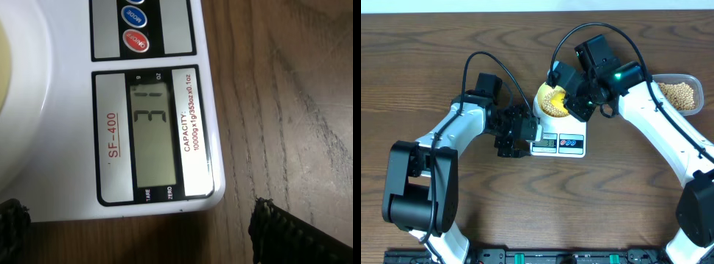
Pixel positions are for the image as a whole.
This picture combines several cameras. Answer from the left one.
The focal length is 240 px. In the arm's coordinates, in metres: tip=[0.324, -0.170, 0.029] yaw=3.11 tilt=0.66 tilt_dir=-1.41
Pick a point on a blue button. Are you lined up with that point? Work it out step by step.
Blue button: at (134, 17)
Where the gripper would land if lowered straight down: (144, 210)
Error right in the picture ≈ -0.006 m
Error up in the picture ≈ 0.102 m
Picture right, in the arm's axes = (cos(yaw), sin(yaw)) = (cos(3.11), sin(3.11)) = (-1.000, 0.032)
Picture up, in the arm's axes = (-sin(yaw), cos(yaw)) = (-0.032, -1.000)
Move = error right · picture right + error up · picture up = -0.006 · (-1.000, 0.032) + 0.102 · (-0.032, -1.000) = (0.003, -0.102) m
Goal = tip + move = (0.324, -0.170) + (0.003, -0.102) = (0.327, -0.272) m
Length of the move = √(0.003² + (-0.102)²) = 0.102 m
Lined up (within 0.02 m)? 0.102 ≥ 0.02, so no
